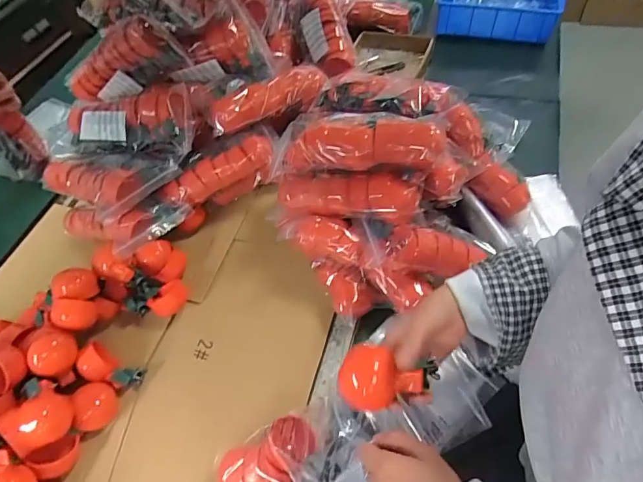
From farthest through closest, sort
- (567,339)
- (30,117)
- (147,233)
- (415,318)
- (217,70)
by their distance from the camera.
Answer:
(30,117), (217,70), (147,233), (415,318), (567,339)

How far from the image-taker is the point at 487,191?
0.75 metres

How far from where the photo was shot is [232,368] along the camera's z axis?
27.53 inches

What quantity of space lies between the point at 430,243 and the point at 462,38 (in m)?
0.75

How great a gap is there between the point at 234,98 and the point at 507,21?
2.463 ft

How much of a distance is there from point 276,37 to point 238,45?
125 millimetres

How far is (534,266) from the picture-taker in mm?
453

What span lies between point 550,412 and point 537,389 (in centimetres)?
2.8

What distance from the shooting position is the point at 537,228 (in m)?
0.75

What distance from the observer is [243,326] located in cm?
71.9

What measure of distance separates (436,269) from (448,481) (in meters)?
0.30

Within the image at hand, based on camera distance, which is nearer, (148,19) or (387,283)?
(387,283)

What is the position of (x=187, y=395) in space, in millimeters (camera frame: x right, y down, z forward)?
(-209, 242, 681)

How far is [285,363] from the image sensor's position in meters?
0.70

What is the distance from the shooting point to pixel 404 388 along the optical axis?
1.400 feet

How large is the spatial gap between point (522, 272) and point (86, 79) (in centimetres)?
84.0

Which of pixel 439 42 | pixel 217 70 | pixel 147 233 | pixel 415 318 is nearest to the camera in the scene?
pixel 415 318

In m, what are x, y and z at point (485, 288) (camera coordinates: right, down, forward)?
(0.174, 0.050, 0.450)

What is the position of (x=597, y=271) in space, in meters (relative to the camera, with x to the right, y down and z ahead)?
(0.174, 0.019, 0.265)

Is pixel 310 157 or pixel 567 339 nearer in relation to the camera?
pixel 567 339

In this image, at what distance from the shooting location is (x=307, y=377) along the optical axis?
0.68 m

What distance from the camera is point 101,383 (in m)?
0.65

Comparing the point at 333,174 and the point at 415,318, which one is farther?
the point at 333,174
